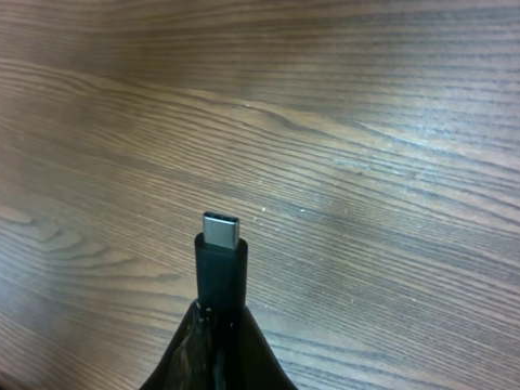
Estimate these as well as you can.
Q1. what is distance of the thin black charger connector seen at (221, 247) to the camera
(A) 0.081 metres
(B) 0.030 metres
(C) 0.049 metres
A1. A

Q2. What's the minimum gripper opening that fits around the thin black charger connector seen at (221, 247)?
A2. 0.012 metres

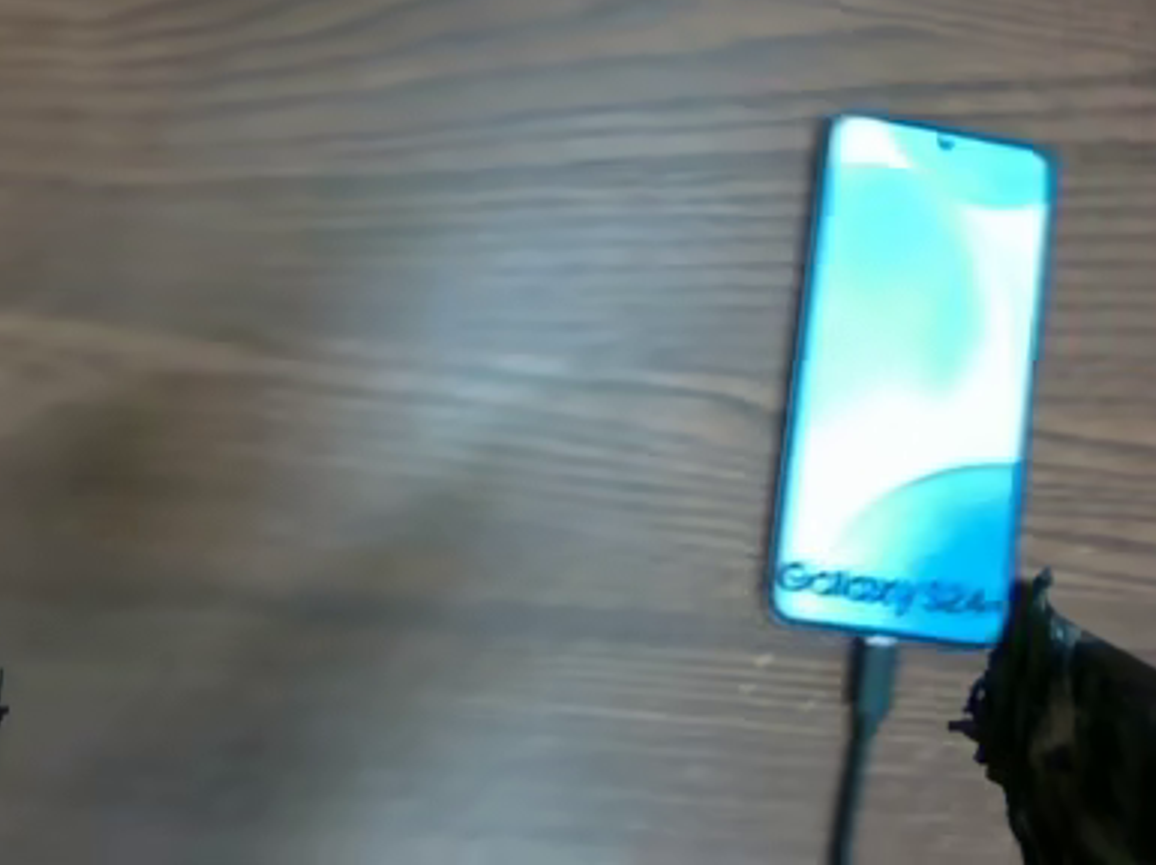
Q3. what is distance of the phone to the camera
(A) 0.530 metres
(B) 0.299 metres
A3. B

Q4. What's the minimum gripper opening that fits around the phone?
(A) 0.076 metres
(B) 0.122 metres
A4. A

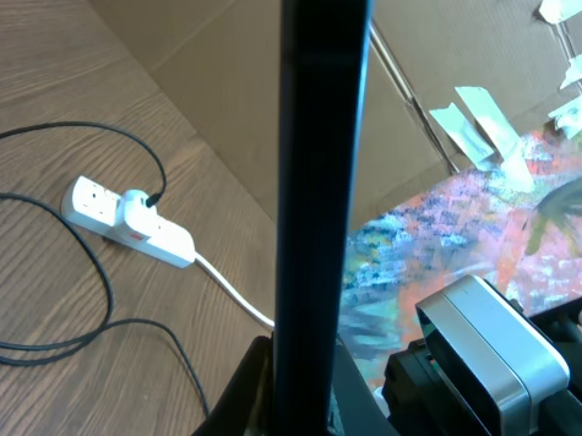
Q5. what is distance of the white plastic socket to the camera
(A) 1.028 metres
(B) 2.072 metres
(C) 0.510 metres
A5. C

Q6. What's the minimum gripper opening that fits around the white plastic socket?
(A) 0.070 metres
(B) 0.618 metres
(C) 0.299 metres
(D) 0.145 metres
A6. A

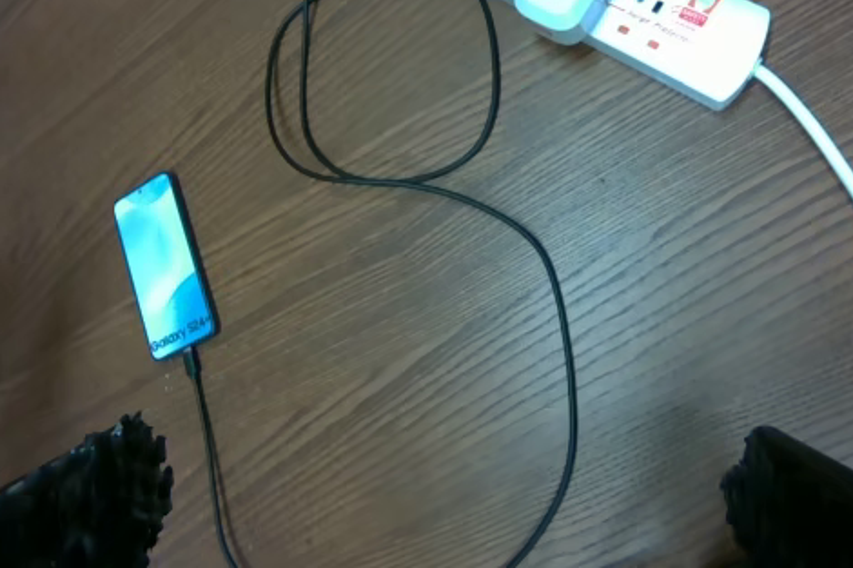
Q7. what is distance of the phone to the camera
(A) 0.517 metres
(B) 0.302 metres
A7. A

